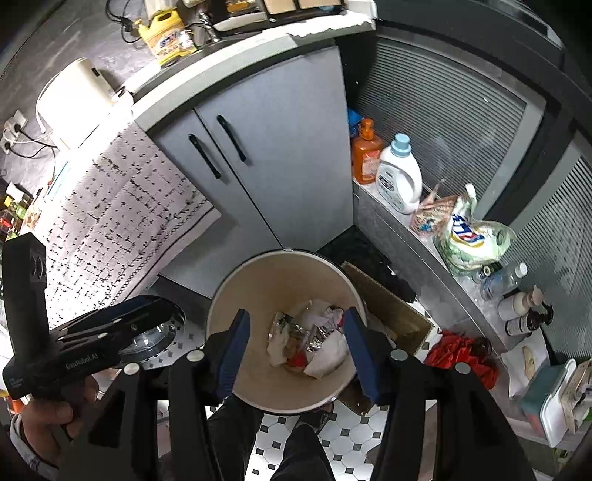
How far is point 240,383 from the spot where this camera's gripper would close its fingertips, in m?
0.256

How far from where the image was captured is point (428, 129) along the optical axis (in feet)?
1.510

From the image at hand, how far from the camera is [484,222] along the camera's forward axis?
1.286 ft

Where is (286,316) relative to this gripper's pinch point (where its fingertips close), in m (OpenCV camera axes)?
(-0.024, 0.109, 0.384)

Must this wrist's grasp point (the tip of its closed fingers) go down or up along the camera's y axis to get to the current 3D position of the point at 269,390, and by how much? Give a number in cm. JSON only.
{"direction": "down", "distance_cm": 19.4}

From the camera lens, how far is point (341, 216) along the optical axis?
2.916ft

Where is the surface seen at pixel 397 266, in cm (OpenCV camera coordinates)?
(43.4, 5.6, 90.5)

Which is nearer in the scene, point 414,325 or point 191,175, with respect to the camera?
point 191,175

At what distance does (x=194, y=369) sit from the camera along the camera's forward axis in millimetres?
66

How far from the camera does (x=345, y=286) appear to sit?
0.314 metres

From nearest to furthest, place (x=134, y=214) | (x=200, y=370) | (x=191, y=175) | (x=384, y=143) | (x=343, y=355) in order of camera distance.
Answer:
1. (x=200, y=370)
2. (x=134, y=214)
3. (x=191, y=175)
4. (x=343, y=355)
5. (x=384, y=143)

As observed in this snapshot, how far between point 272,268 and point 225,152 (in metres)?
0.257

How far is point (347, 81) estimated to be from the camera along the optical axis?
1.862 feet

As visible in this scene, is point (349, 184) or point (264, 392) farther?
point (349, 184)

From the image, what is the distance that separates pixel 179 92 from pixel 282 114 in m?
0.225

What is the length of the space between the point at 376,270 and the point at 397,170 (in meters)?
0.508

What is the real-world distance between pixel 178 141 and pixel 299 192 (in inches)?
14.99

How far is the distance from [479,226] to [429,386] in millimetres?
531

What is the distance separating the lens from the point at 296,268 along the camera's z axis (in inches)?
15.03

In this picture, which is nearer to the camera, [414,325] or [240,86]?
[240,86]

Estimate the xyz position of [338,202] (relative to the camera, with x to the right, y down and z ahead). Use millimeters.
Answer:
(156, -186, 808)

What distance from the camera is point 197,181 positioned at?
1.406 feet

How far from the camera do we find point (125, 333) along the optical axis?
0.394 ft

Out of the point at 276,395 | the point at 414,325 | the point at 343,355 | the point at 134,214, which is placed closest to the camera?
the point at 276,395

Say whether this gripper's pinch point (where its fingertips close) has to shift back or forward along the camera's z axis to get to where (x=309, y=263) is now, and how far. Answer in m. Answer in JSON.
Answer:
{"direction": "forward", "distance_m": 0.223}

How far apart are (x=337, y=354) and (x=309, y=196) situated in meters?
0.461

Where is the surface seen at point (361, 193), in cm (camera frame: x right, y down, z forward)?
(23.9, -21.9, 78.5)
